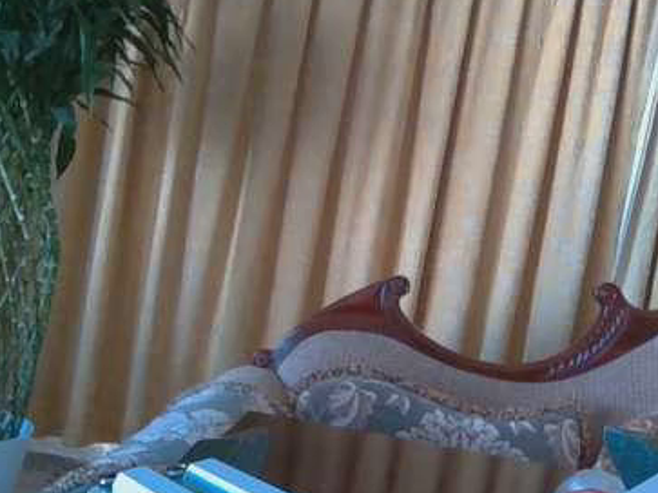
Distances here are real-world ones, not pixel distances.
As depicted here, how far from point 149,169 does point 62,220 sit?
34.8 centimetres

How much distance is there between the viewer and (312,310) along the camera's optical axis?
247.6cm

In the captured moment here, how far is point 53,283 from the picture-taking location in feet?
6.49

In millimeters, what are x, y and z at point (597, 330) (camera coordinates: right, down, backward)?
(715, 224, -1837)

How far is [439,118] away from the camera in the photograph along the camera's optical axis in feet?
7.91

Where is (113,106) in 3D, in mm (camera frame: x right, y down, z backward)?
(-719, -471, -2504)

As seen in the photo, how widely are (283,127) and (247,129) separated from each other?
0.410 ft

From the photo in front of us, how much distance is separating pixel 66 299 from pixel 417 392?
1411mm

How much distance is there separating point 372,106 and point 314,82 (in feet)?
0.70

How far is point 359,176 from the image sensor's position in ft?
8.07

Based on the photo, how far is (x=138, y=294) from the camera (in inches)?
100.33

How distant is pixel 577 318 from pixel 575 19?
100.6cm

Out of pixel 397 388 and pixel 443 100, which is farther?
pixel 443 100

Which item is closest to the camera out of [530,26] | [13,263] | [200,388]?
[200,388]

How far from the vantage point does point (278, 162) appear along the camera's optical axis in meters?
2.50

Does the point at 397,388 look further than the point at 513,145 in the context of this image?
No

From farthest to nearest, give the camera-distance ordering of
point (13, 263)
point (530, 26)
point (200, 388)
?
point (530, 26)
point (13, 263)
point (200, 388)

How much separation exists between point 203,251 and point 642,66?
162.0 centimetres

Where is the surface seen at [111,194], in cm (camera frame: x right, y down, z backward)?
(-74.2, -17.6, -255.1)

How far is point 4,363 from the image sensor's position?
1965mm

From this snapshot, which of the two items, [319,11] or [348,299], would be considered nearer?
[348,299]

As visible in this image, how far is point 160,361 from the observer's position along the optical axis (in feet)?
8.35

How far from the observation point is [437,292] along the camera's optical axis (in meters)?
2.42
